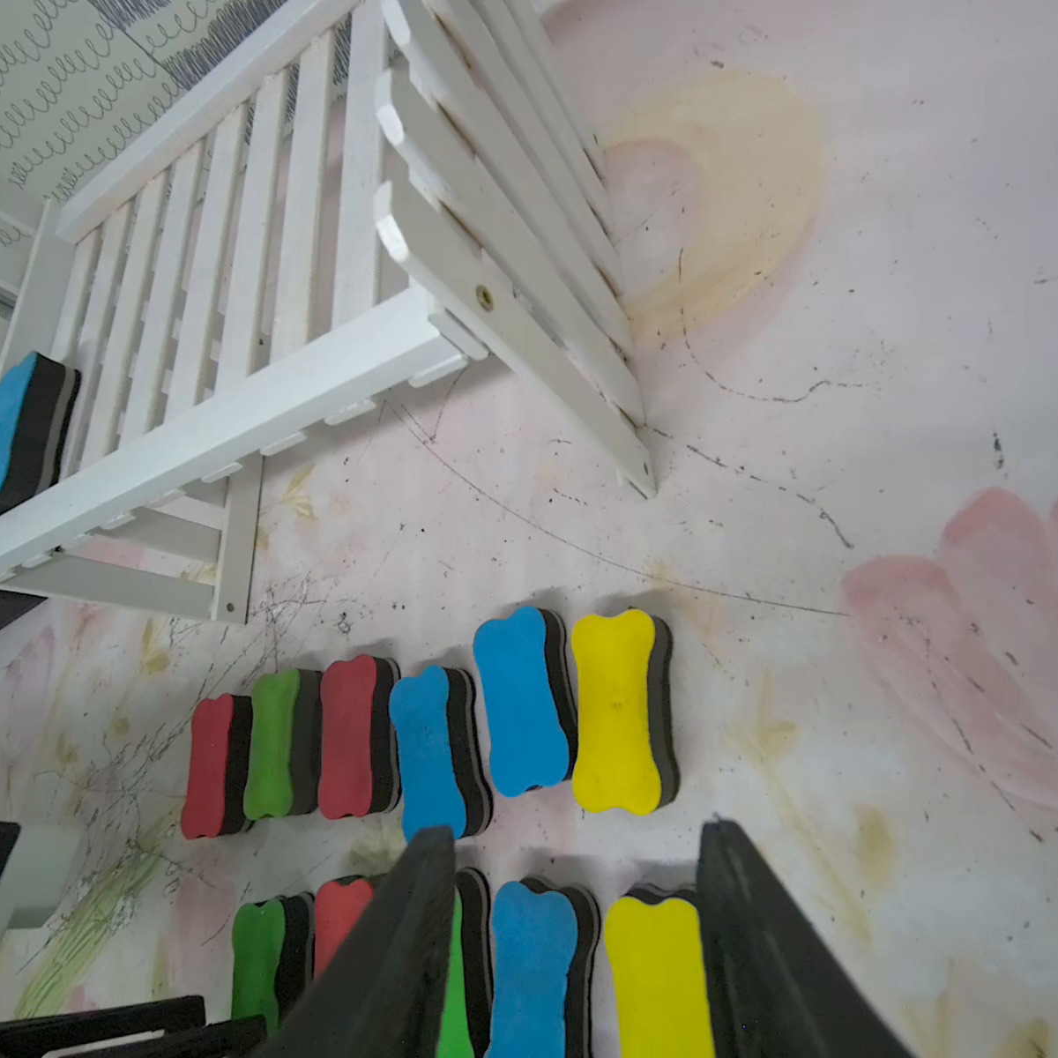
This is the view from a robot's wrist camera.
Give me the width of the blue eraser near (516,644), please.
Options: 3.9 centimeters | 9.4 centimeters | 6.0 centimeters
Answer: 3.9 centimeters
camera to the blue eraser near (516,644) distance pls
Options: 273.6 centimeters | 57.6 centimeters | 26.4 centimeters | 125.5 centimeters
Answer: 26.4 centimeters
